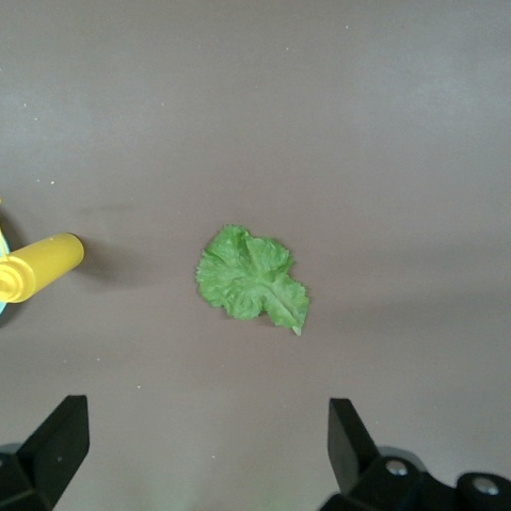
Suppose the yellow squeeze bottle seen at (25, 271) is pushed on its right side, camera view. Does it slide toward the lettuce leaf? No.
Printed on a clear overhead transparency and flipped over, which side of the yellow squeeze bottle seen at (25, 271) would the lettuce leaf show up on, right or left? Left.
